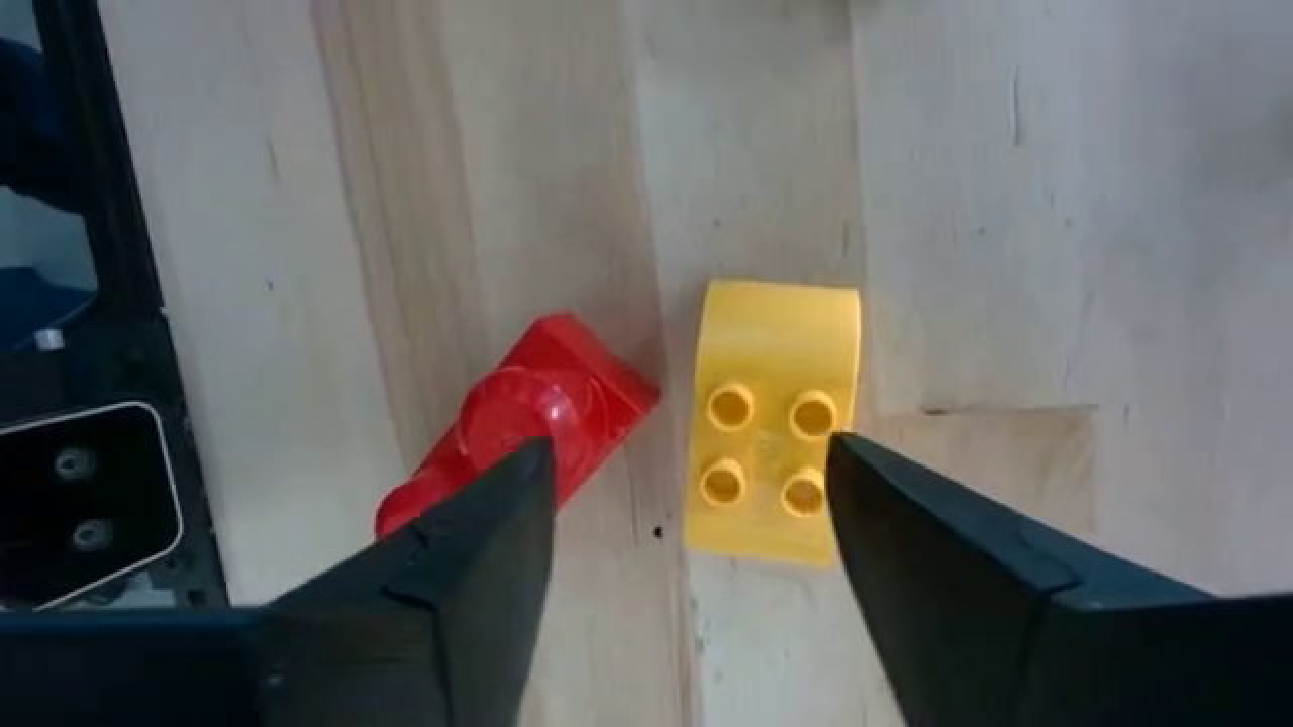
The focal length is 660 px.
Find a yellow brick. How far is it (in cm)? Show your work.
Position in the image: (778, 352)
Endpoints: (758, 557), (785, 286)
Apparent span = sqrt((785 - 758)^2 + (557 - 286)^2) = 272 px
Actual span: about 5.9 cm
Distance = focal length * actual span / apparent span = 660 * 5.9 / 272 = 14.3 cm
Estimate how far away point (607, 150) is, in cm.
15.0
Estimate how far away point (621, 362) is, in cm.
15.5
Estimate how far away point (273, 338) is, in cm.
17.7
